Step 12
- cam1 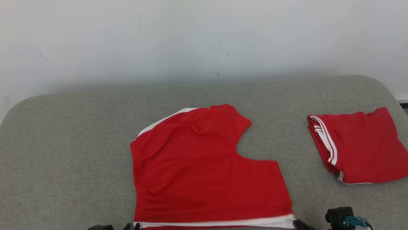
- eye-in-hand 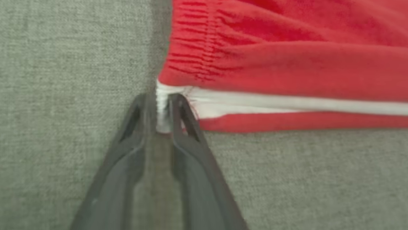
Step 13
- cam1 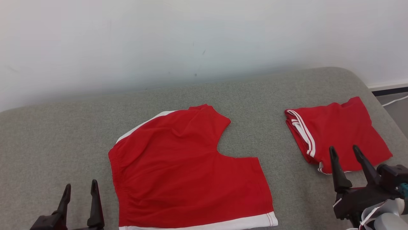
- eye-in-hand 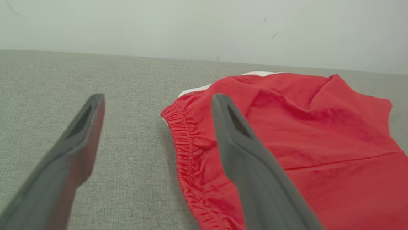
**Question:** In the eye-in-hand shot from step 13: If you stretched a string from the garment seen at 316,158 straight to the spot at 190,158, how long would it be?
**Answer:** roughly 11.0 cm

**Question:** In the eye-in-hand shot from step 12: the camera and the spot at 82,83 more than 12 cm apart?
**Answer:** no

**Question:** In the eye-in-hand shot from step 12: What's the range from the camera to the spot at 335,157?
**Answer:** roughly 11.9 cm

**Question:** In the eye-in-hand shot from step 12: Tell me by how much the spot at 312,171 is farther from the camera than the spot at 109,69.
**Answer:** roughly 2.1 cm

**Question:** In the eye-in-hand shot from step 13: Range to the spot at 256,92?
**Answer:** roughly 28.9 cm

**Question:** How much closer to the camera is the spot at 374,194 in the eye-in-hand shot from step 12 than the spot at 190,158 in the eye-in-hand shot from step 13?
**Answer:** 10.1 cm

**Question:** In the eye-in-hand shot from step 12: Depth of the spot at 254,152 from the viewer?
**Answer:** roughly 10.6 cm

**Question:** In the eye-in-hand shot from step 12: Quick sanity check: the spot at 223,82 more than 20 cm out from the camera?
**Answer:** no

